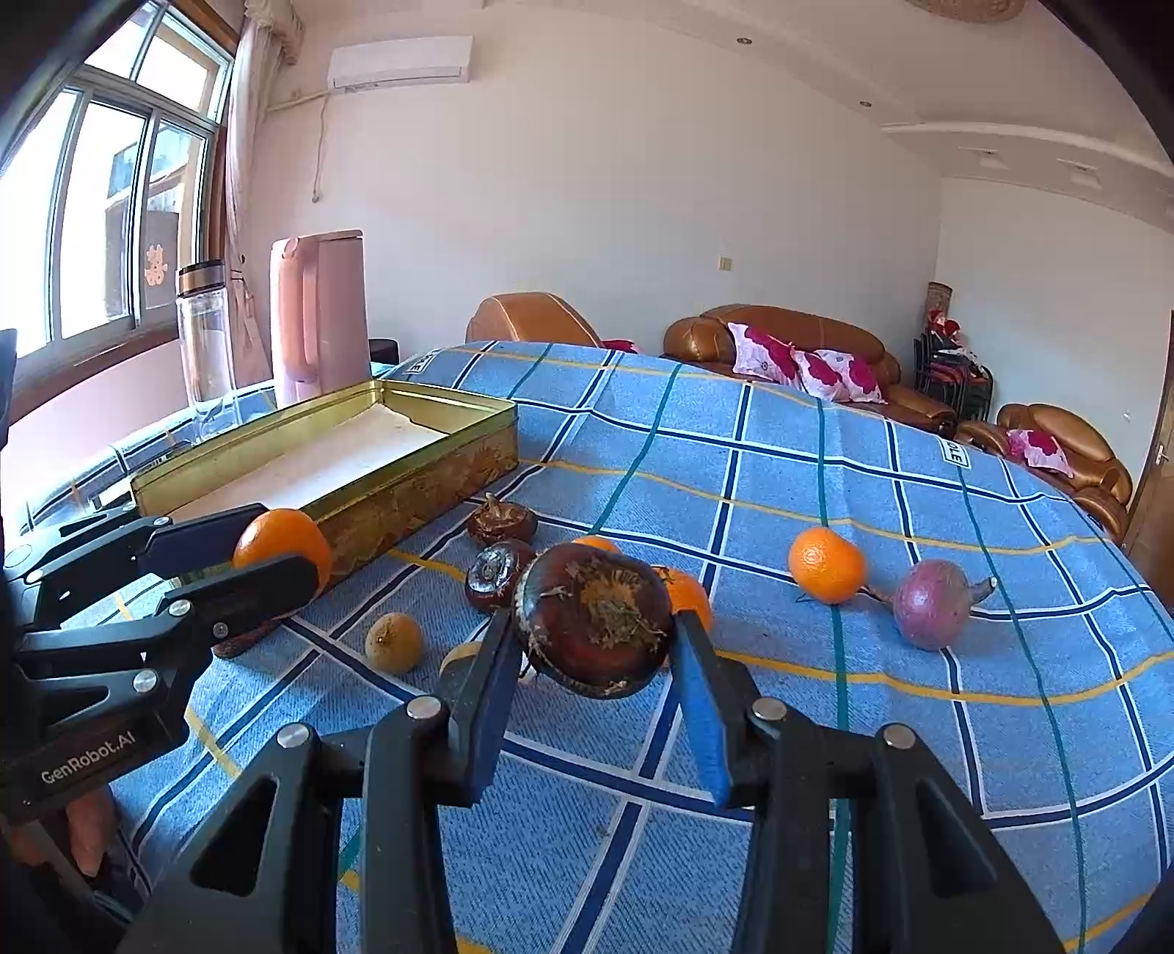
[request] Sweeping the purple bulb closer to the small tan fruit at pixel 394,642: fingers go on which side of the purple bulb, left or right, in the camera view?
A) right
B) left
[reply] A
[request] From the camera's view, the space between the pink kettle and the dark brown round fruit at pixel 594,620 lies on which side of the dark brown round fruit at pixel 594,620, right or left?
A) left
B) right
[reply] A
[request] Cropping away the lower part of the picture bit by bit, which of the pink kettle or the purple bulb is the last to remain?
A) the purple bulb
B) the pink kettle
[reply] B
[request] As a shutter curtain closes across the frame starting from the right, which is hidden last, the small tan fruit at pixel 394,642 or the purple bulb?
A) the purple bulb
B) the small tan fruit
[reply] B
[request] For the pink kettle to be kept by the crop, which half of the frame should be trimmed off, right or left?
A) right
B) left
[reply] A
